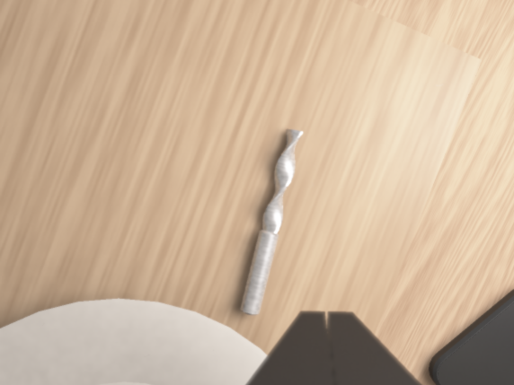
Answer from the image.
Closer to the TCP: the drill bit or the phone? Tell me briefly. I'd say the drill bit.
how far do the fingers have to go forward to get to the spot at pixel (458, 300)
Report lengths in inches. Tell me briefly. 3.9 in or so.
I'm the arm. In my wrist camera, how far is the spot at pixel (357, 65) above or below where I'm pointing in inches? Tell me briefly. The spot at pixel (357, 65) is 1.6 in up.
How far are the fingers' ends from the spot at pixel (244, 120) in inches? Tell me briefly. Looks like 5.1 in.
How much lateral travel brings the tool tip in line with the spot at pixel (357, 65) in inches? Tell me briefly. Roughly 0.9 in to the right for the spot at pixel (357, 65).
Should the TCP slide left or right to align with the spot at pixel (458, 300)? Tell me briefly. Right, I think.
